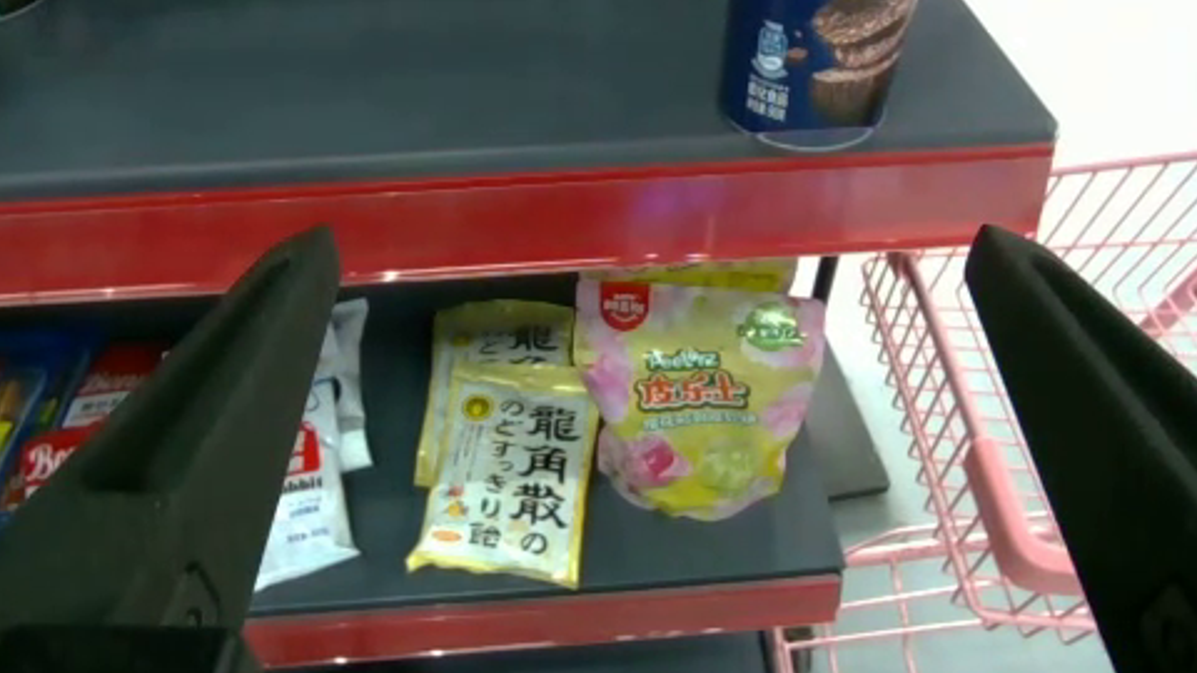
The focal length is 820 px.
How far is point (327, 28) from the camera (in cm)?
38.9
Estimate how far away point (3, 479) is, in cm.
67.0
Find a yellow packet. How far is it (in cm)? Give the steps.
Location: (502, 527)
Edges: (492, 572), (519, 365)
Size in pixels = √((519 - 492)² + (572 - 365)²) = 209 px
Actual size ≈ 17.8 cm
Depth = focal length · actual size / size in pixels = 820 · 17.8 / 209 = 69.8 cm
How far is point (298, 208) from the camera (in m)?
0.305
